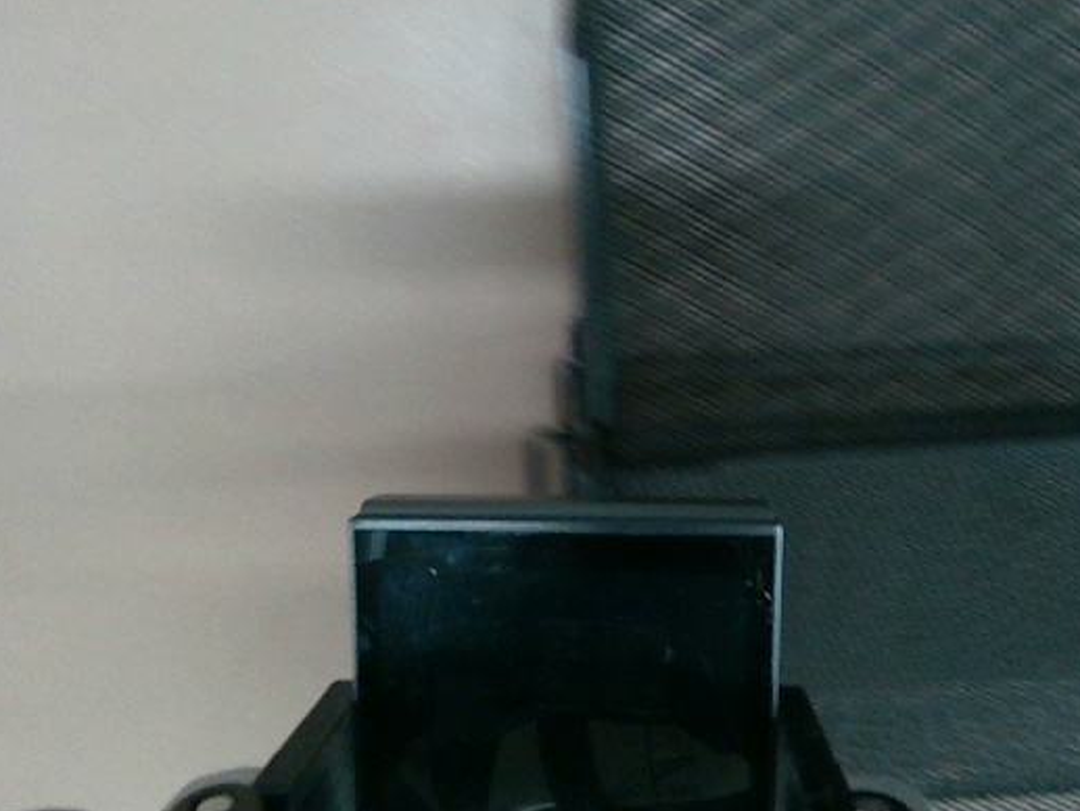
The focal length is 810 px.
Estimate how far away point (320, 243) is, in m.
0.304
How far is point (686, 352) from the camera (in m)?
0.322
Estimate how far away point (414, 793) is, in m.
0.139
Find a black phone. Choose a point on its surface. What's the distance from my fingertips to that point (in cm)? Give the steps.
Where the fingertips would meet: at (574, 713), depth ≈ 16.4 cm
Black phone: at (569, 682), depth ≈ 13.9 cm
Ahead = object depth − fingertip depth = 13.9 − 16.4 = -2.5 cm
Right of the fingertips ≈ 0.1 cm
Down from the fingertips ≈ -1.4 cm
Distance = √(ahead² + right² + down²) = √((-2.5)² + 0.1² + (-1.4)²) = 2.9 cm
